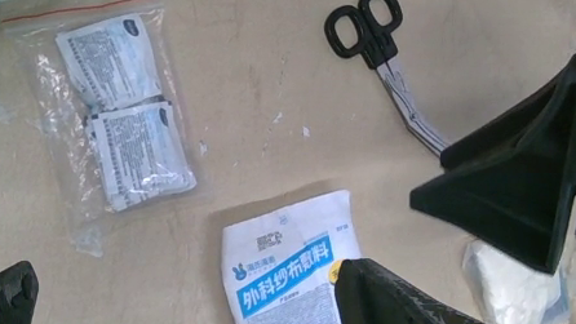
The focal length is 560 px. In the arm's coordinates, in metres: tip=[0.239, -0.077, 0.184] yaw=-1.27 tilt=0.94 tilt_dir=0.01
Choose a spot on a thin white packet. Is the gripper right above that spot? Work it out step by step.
Thin white packet: at (288, 247)
Where the gripper would land: (97, 237)
Offset right in the image ≈ 0.112 m
Offset up in the image ≈ -0.007 m
Image right, in the arm's axes = (cos(yaw), sin(yaw)) = (cos(-1.27), sin(-1.27)) = (0.296, -0.955)
Image up, in the arm's axes = (-sin(yaw), cos(yaw)) = (0.955, 0.296)
Move = offset right * image right + offset up * image up = 0.112 * (0.296, -0.955) + (-0.007) * (0.955, 0.296) = (0.026, -0.109) m
Goal = tip + move = (0.239, -0.077) + (0.026, -0.109) = (0.265, -0.186) m
Distance to move = sqrt(0.026^2 + (-0.109)^2) = 0.112 m
Lined up (within 0.02 m)? 0.112 >= 0.02, so no
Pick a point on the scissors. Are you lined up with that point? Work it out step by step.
Scissors: at (376, 47)
Where the gripper would land: (97, 237)
Offset right in the image ≈ 0.183 m
Offset up in the image ≈ 0.127 m
Image right, in the arm's axes = (cos(yaw), sin(yaw)) = (cos(-1.27), sin(-1.27)) = (0.296, -0.955)
Image up, in the arm's axes = (-sin(yaw), cos(yaw)) = (0.955, 0.296)
Move = offset right * image right + offset up * image up = 0.183 * (0.296, -0.955) + 0.127 * (0.955, 0.296) = (0.175, -0.137) m
Goal = tip + move = (0.239, -0.077) + (0.175, -0.137) = (0.414, -0.214) m
Distance to move = sqrt(0.175^2 + (-0.137)^2) = 0.222 m
Lined up (within 0.02 m)? 0.222 >= 0.02, so no
